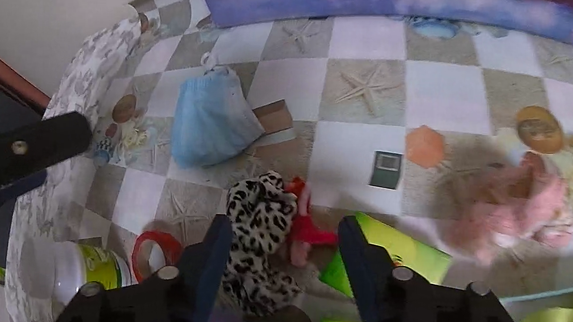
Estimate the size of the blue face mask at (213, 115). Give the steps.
True size ≈ 7.1 cm
Endpoints: (171, 137), (245, 100)
Apparent size = √((245 − 171)² + (137 − 100)²) = 83 px
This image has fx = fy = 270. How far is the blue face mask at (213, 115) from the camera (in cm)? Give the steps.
Depth = focal length × true size ÷ apparent size = 270 × 7.1 ÷ 83 = 23.1 cm
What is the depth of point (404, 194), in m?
0.165
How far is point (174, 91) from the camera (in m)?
0.280
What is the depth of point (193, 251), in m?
0.089
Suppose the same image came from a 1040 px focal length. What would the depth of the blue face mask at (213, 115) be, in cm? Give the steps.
Depth = focal length × true size ÷ apparent size = 1040 × 7.1 ÷ 83 = 89.0 cm
